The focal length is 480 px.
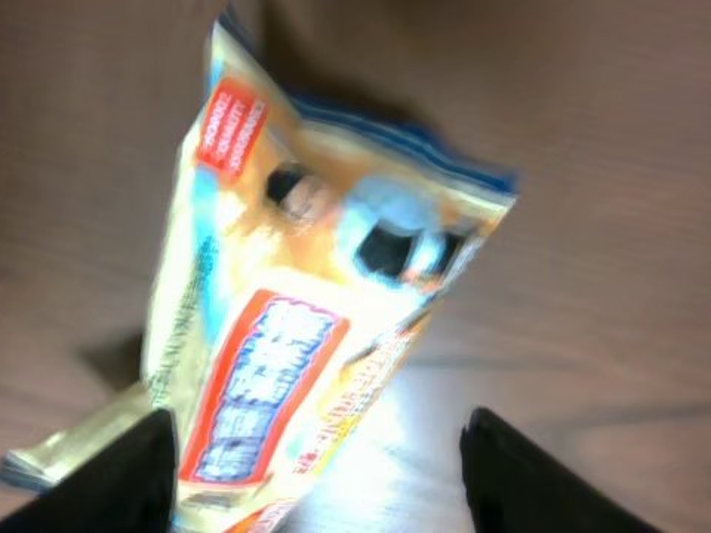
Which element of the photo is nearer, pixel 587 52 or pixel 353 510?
pixel 587 52

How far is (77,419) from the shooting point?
0.240 m

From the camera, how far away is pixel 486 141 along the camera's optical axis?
0.201 meters

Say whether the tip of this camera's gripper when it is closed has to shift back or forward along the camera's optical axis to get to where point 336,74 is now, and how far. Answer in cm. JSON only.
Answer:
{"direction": "forward", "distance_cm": 9.7}

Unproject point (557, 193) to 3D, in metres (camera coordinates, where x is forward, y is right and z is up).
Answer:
(0.207, 0.084, 0.031)

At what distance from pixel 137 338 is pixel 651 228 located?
23.7cm

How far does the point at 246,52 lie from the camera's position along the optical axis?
0.618 feet

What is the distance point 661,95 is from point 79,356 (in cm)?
28.2

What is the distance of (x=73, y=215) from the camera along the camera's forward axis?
0.208 meters

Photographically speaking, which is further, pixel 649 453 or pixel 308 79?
pixel 649 453

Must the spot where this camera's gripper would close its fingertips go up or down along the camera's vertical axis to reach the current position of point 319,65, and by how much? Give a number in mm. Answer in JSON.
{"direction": "up", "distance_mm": 114}

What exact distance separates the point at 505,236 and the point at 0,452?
0.285 m

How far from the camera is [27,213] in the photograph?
20.7cm

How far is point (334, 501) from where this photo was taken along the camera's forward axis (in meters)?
0.255

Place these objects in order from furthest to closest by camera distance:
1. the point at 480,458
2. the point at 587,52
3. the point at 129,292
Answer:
1. the point at 129,292
2. the point at 587,52
3. the point at 480,458

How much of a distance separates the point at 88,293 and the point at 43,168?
6.0 cm

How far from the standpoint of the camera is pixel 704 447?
24.5cm

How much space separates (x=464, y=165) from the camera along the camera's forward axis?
0.204 metres

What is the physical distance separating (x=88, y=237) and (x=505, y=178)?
0.186 m

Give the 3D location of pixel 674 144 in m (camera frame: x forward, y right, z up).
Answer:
(0.202, 0.128, 0.049)

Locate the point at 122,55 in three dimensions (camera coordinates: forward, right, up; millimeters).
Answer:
(188, -95, 86)

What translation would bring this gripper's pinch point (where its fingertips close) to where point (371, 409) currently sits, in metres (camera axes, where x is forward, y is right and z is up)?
(0.144, 0.016, -0.037)

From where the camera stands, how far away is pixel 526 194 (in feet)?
0.681

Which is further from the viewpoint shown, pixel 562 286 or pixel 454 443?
pixel 454 443

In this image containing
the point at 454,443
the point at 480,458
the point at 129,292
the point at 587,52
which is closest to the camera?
the point at 480,458

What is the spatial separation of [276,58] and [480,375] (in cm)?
16.8

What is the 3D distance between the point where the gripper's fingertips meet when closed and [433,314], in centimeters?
13.6
